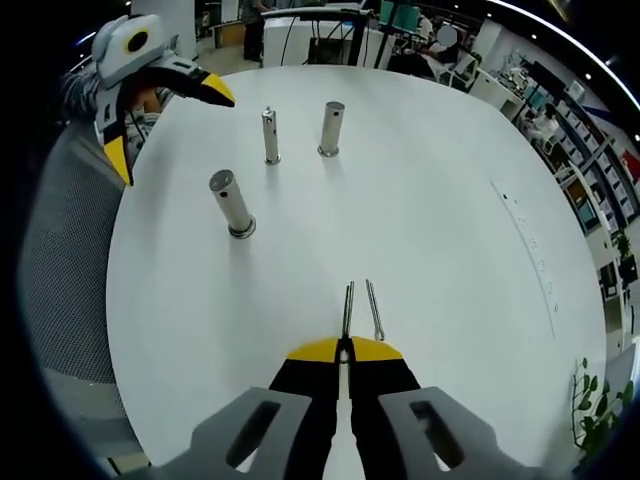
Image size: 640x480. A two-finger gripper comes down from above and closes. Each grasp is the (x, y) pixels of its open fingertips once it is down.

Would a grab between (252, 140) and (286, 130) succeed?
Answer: Yes

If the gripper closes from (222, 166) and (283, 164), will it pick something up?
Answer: No

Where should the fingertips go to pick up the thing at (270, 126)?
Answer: [[246, 148], [294, 128]]

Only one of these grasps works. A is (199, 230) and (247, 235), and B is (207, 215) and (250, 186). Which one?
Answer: B

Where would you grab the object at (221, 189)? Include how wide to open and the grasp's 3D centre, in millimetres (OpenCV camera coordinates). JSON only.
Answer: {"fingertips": [[209, 216], [255, 193]], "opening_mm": 42, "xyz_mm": [-80, -31, 153]}

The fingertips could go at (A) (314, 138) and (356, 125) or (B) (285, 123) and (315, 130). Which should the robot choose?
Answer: A

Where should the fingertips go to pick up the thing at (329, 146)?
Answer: [[313, 119], [352, 136]]

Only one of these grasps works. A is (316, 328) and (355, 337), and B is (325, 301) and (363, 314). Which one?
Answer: B

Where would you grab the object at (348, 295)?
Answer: [[320, 289], [374, 294]]

